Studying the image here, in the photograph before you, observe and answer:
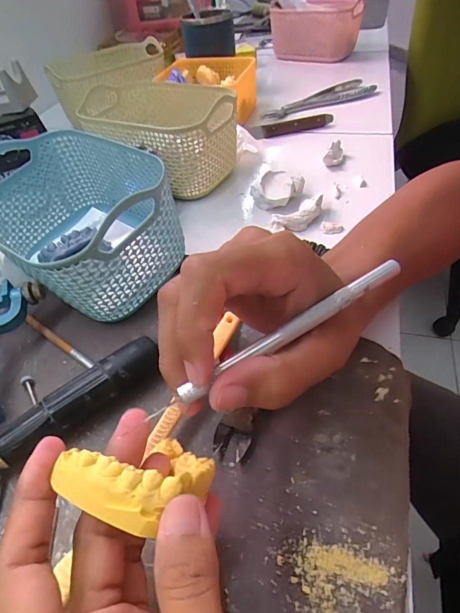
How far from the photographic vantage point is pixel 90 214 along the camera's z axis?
390 mm

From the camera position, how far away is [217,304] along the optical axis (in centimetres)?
14.0

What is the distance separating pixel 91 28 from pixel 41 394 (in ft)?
3.337

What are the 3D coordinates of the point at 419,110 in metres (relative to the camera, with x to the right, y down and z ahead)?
(0.593, -0.613, 1.193)

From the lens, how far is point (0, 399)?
0.874 ft

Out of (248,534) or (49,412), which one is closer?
(248,534)

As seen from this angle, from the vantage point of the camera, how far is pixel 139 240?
0.263 meters

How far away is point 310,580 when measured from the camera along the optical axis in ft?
0.580

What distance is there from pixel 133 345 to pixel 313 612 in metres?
0.170

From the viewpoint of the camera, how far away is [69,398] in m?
0.227

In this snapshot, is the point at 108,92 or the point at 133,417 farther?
the point at 108,92

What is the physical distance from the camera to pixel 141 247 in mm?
269

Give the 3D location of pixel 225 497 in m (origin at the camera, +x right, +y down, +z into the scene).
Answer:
(-0.002, 0.103, 0.206)

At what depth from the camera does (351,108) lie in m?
0.625

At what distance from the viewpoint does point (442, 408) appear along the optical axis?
53.0 cm

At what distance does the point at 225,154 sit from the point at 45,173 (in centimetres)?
18.6

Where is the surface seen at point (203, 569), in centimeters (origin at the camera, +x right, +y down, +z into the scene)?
(-0.9, 8.4, 12.1)

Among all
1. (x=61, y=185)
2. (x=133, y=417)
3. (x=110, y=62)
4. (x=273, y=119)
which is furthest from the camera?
(x=110, y=62)

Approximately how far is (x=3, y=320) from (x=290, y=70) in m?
0.771

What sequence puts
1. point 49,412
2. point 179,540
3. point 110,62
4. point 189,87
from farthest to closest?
point 110,62, point 189,87, point 49,412, point 179,540

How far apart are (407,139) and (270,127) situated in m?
0.973

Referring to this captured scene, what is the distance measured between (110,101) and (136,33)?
56.3 cm

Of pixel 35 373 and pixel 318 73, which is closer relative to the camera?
pixel 35 373
